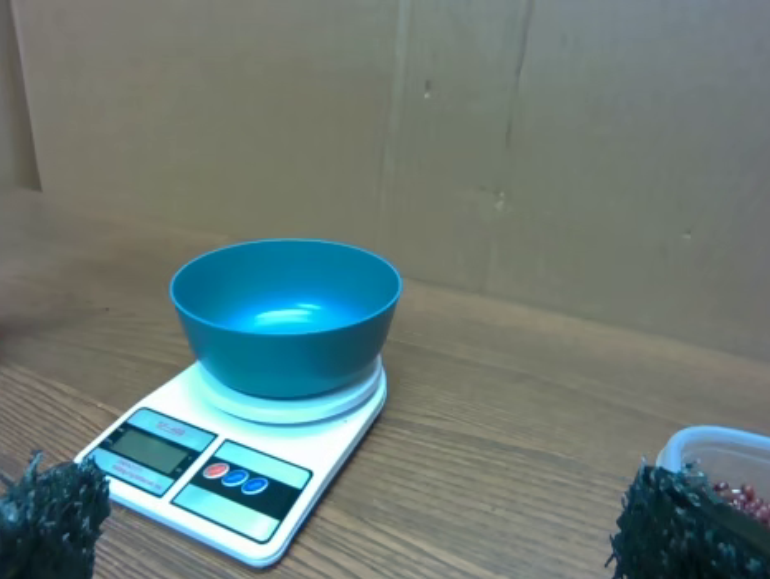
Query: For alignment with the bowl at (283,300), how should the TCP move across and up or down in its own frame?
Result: The gripper should go 78 millimetres left and 128 millimetres down.
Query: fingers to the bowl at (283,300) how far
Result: 384 millimetres from the fingertips.
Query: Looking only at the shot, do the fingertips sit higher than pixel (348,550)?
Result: Yes.
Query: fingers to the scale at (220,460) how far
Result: 268 millimetres from the fingertips.
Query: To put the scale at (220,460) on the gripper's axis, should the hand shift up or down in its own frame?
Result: It's down.
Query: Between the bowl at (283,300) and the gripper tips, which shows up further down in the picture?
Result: In the picture, the gripper tips appear further down.
